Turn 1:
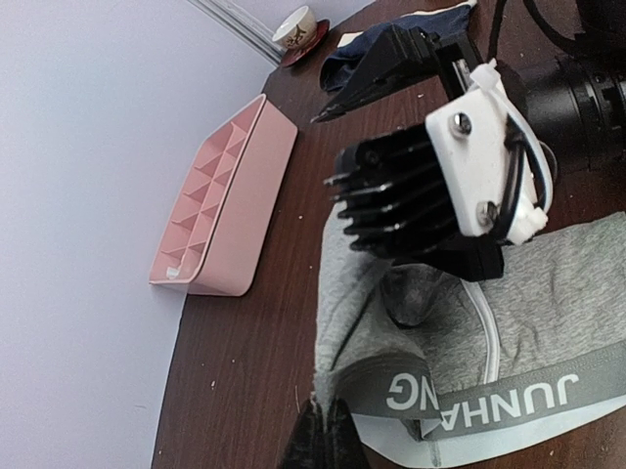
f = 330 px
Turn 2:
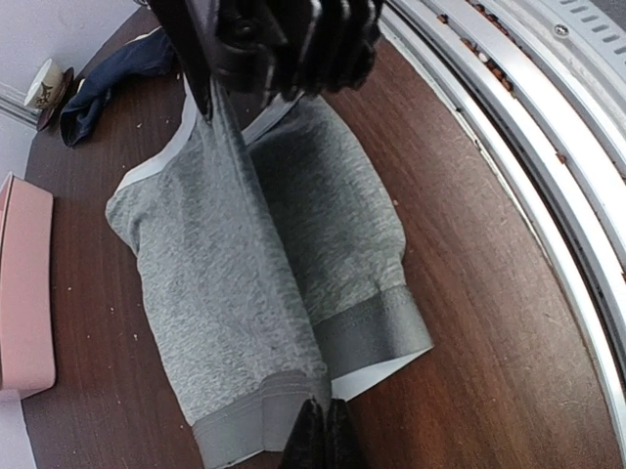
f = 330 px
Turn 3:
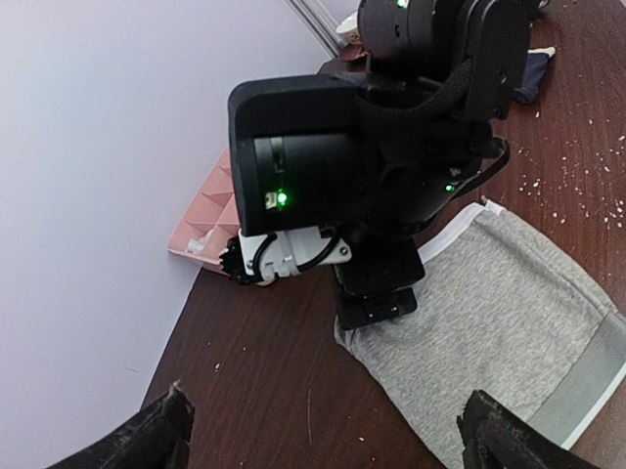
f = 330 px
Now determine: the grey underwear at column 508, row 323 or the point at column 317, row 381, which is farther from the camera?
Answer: the point at column 317, row 381
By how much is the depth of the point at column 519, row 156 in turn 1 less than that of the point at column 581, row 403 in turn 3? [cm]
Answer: 7.5 centimeters
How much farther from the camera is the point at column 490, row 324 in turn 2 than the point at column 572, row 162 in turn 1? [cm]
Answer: 2.8 centimeters
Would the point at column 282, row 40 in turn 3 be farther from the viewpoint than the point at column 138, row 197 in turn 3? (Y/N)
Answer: Y
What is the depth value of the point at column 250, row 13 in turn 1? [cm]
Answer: approximately 69.3 centimeters
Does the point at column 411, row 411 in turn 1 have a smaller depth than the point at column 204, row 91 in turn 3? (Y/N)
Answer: Y
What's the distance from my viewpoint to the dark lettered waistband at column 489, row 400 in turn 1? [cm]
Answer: approximately 16.7 centimeters
